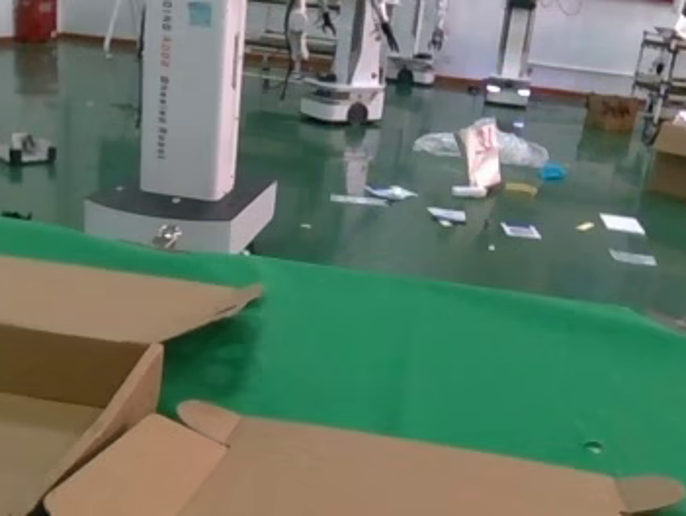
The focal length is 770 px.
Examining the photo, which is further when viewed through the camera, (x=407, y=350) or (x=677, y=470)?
(x=407, y=350)

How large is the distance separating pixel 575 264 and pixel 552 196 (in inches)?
45.61

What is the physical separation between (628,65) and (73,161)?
4.99m

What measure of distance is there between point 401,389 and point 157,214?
2.04 meters

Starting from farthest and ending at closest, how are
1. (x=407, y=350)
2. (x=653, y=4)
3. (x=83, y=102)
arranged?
(x=653, y=4)
(x=83, y=102)
(x=407, y=350)

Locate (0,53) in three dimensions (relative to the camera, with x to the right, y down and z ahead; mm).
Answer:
(-3184, -1902, 7025)

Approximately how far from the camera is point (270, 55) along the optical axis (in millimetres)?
6397

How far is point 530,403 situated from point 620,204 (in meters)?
4.30

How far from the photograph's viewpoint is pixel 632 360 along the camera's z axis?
669mm

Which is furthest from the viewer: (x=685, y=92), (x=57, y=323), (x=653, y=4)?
(x=653, y=4)

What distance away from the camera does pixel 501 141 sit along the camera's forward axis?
543.0 centimetres

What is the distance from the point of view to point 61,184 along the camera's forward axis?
377.8 cm

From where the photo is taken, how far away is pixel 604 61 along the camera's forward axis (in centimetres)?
690.0

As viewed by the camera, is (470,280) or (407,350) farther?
(470,280)

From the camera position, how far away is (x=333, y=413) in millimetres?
534

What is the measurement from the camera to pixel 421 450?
1.601 ft

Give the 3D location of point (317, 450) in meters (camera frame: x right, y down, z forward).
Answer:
(-0.016, 0.118, 0.471)

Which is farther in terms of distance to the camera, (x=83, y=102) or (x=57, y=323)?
(x=83, y=102)

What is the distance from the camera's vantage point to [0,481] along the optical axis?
0.43 metres

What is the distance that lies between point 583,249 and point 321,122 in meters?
2.68

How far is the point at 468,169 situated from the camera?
15.423 ft

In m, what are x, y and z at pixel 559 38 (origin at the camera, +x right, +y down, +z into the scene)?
(1.952, -1.983, 6.912)

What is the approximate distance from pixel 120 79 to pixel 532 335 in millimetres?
6436
